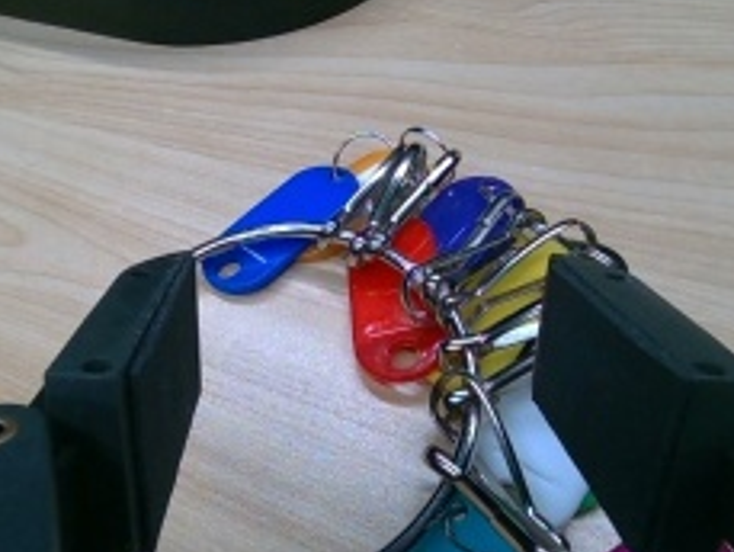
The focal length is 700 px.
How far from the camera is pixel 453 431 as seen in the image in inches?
5.20

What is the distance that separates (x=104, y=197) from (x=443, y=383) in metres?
0.12

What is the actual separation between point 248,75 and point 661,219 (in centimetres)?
13.4

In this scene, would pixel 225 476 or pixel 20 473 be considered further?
pixel 225 476

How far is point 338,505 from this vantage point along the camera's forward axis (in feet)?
0.44

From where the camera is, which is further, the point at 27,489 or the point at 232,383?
the point at 232,383

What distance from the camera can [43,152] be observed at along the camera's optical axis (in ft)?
0.69

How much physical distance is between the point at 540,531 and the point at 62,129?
0.18 meters

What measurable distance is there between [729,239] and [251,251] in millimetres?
116

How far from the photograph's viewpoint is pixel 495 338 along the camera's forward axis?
13.9 centimetres

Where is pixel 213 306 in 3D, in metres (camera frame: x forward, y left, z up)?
(0.167, 0.037, -0.007)

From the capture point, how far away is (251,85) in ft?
0.74

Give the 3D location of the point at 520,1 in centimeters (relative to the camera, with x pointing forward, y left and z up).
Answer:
(24.9, -5.3, 9.6)

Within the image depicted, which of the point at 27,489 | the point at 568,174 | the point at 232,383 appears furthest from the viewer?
the point at 568,174

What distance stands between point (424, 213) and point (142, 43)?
138 millimetres

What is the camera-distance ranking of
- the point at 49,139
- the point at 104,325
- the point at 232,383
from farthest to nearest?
the point at 49,139 → the point at 232,383 → the point at 104,325

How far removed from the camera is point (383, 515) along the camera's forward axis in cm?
13.3

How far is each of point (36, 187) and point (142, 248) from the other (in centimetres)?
4.6

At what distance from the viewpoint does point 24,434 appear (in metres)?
0.07

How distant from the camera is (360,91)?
22.0 centimetres

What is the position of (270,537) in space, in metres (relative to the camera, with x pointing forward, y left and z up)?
(0.131, 0.018, -0.050)

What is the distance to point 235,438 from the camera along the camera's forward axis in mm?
145

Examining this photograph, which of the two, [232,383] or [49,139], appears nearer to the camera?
[232,383]
